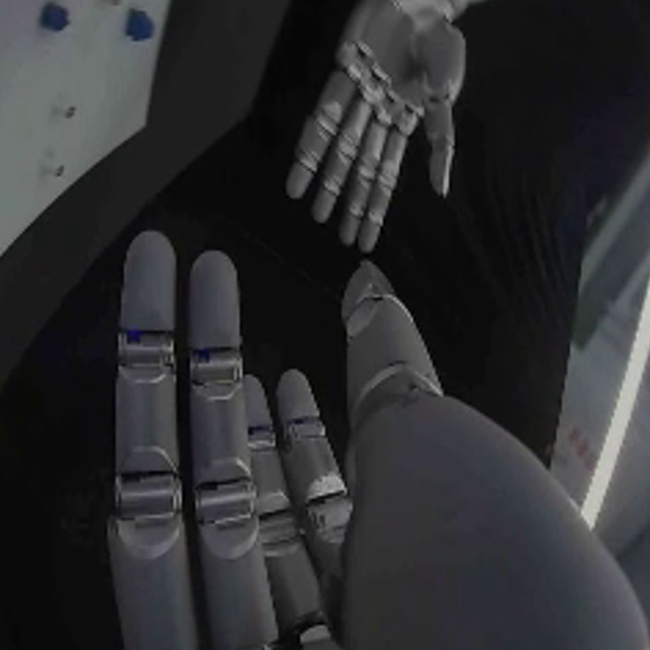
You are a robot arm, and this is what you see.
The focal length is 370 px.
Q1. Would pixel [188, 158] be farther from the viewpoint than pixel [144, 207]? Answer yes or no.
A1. yes

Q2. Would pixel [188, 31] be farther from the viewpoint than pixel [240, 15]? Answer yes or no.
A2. no

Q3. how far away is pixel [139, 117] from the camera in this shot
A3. ~35.8 cm

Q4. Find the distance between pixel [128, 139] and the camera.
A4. ~35.8 cm

